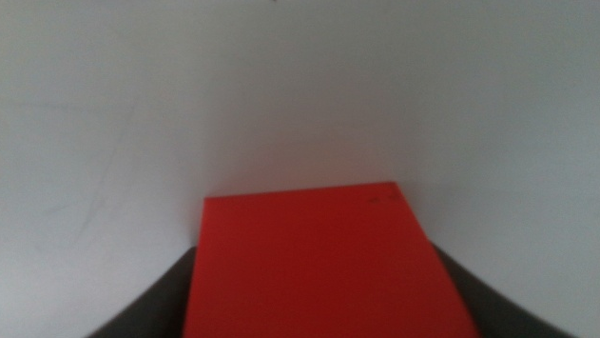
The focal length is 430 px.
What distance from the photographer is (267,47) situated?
3.65 inches

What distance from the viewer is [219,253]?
0.092m

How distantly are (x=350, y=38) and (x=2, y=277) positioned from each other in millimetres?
106

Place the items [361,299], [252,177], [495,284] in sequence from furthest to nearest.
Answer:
[495,284]
[252,177]
[361,299]

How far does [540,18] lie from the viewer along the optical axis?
0.318ft

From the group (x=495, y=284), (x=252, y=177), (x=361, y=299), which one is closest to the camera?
(x=361, y=299)

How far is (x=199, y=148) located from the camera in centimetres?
10.2

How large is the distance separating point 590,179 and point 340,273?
0.083 metres

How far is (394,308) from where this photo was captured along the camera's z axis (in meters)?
0.080

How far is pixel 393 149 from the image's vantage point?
0.109 meters

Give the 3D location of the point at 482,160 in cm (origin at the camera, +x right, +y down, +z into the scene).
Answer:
(4.8, -0.2, 11.3)

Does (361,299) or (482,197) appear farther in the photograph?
(482,197)

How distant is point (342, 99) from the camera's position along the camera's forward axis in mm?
101

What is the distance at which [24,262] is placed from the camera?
0.111 metres

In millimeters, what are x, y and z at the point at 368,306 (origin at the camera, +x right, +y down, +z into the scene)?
(13, 26, 80)

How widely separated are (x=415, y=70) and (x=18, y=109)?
0.087 metres

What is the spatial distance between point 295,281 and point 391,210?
0.104ft

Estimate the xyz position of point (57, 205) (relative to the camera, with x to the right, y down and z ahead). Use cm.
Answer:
(-5.8, 0.9, 10.4)

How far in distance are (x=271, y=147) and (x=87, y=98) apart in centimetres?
4.1

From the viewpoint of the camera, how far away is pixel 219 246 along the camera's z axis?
0.094 metres

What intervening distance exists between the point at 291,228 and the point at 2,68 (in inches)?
2.69

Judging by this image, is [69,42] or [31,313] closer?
[69,42]

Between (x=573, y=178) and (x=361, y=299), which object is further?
(x=573, y=178)
